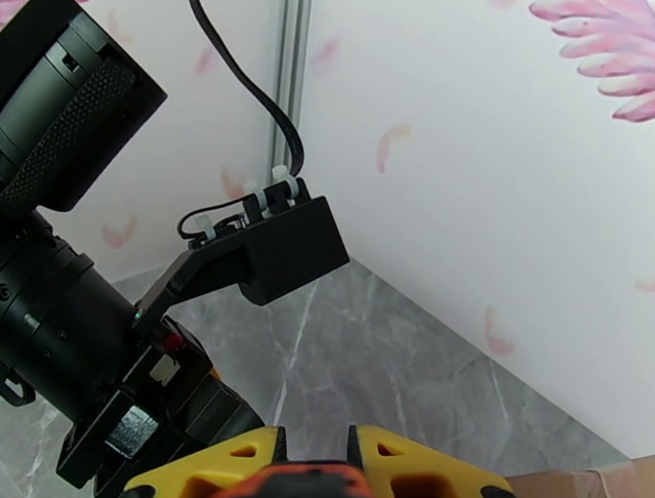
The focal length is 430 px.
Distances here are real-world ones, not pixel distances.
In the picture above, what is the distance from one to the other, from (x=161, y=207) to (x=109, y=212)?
0.260 feet

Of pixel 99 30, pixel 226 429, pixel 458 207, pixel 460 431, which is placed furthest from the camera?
pixel 458 207

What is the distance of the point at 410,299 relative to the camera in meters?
0.566

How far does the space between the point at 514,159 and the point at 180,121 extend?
42.0cm

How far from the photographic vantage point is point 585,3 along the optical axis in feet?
0.949

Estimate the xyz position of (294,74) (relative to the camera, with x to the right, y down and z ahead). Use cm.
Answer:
(-4.7, -25.5, 59.7)

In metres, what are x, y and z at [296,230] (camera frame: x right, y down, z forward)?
(-0.012, -0.008, 0.174)

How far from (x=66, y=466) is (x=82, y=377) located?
0.035 m

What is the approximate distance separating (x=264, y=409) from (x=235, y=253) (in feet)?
0.892

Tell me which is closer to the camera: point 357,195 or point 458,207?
point 458,207

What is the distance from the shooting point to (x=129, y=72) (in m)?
0.115

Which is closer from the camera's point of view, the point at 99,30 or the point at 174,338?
the point at 99,30

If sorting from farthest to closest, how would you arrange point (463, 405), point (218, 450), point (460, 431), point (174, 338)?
point (463, 405) > point (460, 431) > point (174, 338) > point (218, 450)

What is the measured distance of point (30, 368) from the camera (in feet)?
0.398

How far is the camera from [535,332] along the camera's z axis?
1.418ft

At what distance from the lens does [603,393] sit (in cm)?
37.4

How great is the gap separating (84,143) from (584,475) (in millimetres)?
272

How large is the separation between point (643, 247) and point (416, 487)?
0.373 m

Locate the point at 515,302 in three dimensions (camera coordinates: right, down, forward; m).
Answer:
(0.208, 0.061, 0.445)

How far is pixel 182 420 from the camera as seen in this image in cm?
12.8

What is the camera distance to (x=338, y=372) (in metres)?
0.448

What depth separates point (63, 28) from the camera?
0.101 metres

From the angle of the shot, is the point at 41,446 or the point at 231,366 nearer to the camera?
the point at 41,446
